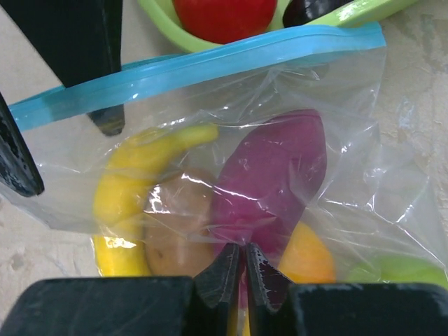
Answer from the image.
Suppose wrapping paper unrolled sideways across the frame reached the apple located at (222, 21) first and the yellow banana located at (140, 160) second. Which edge, left or right, did it start at?
Answer: right
Were this image turned on its side clockwise, would the apple be shown above or below the yellow banana?
Answer: below
Measuring distance in pixels from the image's bottom edge, which of the apple or the yellow banana is farther?
Answer: the apple
If the gripper ignored the item closer to the image's bottom edge, which of the apple or the yellow banana would it pick?
Answer: the apple
